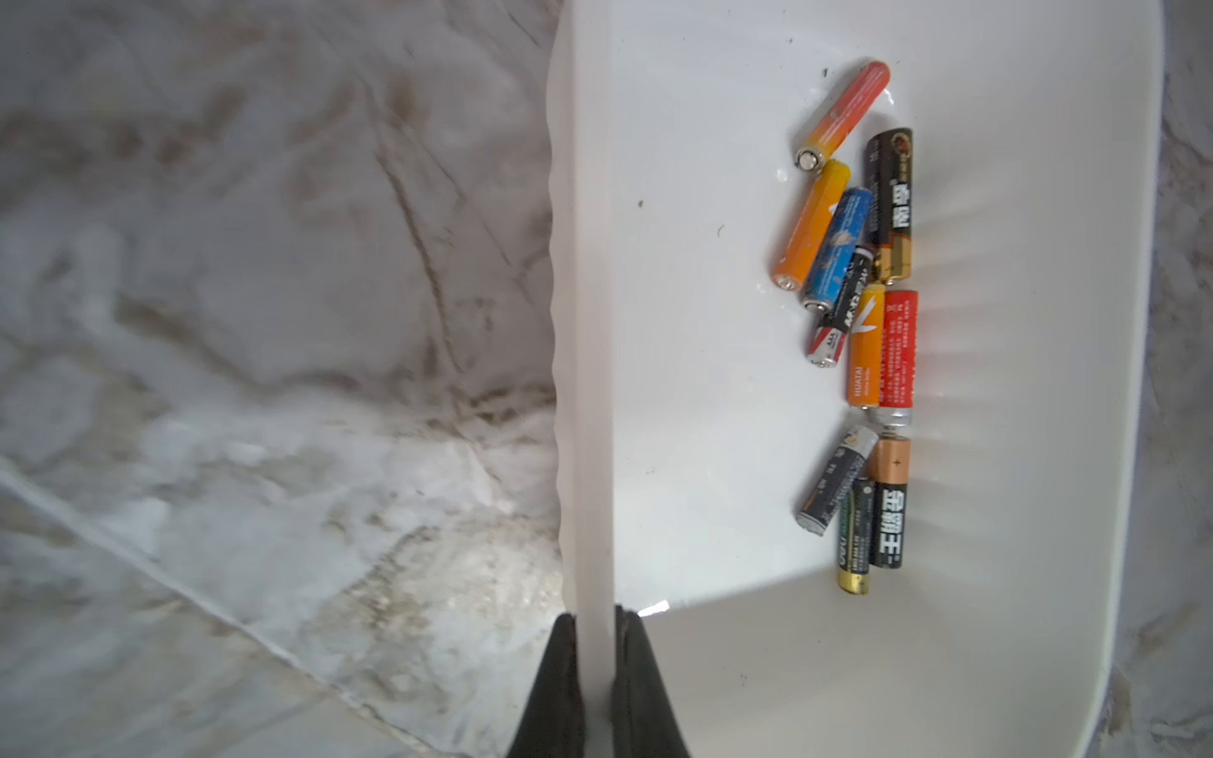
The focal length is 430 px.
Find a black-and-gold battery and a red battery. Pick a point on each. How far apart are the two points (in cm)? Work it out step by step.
Black-and-gold battery: pixel (856, 506), depth ≈ 20.3 cm
Red battery: pixel (899, 351), depth ≈ 19.4 cm
Gap in the image plane ≈ 7.0 cm
Depth gap = 20.3 - 19.4 = 0.9 cm
Total distance = √(gap in the image plane² + depth gap²) = √(7.0² + 0.9²) = 7.1 cm
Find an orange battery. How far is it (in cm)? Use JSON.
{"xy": [793, 266], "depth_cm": 17.8}
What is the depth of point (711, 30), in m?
0.160
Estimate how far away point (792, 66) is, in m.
0.172
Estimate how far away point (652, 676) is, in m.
0.074
